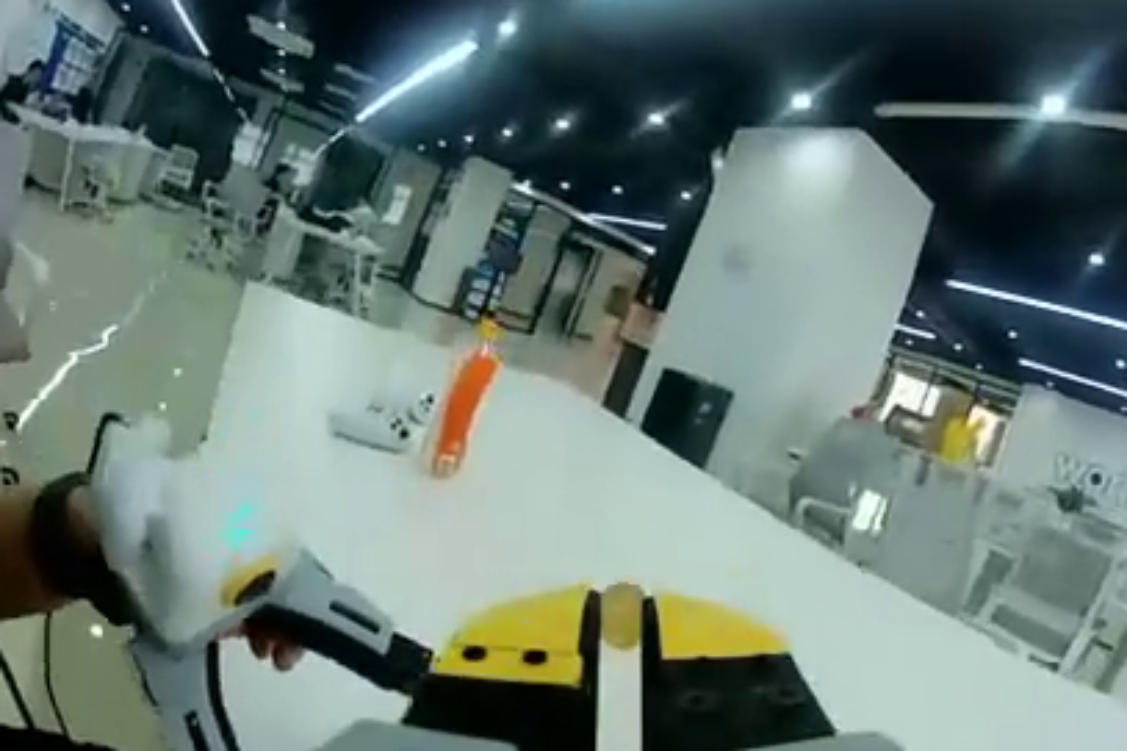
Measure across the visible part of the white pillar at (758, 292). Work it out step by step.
Real size ≈ 139.6 cm
Edges: (686, 264), (887, 343)
Size in pixels = sqrt((887 - 686)^2 + (343 - 264)^2) = 216 px
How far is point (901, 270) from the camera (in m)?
3.51
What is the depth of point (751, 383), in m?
3.09
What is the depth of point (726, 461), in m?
3.03
